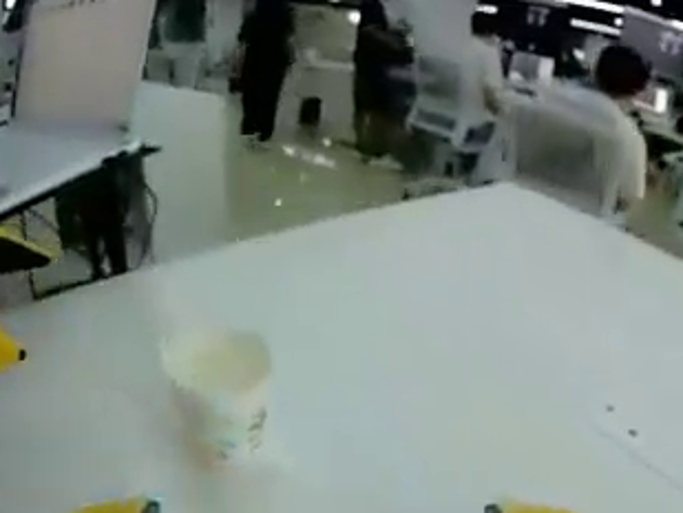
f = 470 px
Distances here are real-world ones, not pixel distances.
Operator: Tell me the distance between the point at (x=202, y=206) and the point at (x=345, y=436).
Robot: 72.2 inches.
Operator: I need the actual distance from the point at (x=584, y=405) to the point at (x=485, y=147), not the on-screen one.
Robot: 111.1 inches.
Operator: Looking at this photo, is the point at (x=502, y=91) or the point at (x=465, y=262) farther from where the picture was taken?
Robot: The point at (x=502, y=91).
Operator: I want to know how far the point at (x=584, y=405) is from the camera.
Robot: 15.0 inches.
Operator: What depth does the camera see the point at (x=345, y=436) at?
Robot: 13.3 inches.
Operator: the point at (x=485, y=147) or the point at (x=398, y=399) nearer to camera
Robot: The point at (x=398, y=399).
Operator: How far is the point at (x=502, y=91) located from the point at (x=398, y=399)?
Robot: 124.3 inches.
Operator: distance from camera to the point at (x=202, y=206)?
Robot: 79.7 inches.
